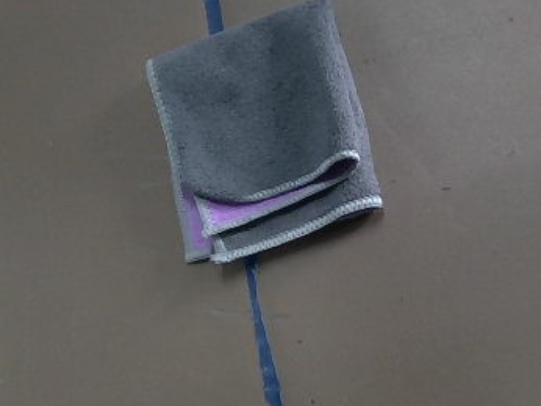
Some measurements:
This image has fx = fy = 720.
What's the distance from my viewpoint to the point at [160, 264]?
The camera is 43.7 centimeters from the point at [160, 264].
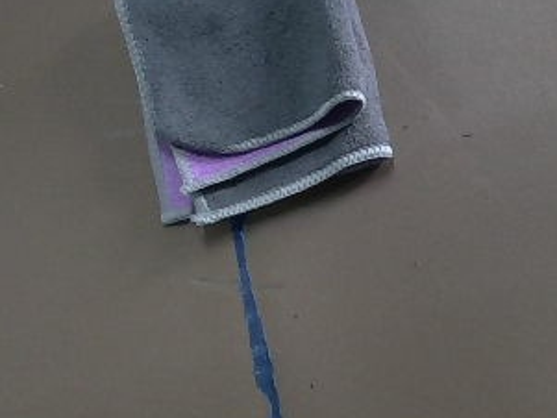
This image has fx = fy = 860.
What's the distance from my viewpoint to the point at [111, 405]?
The camera is 42.4 centimeters from the point at [111, 405].
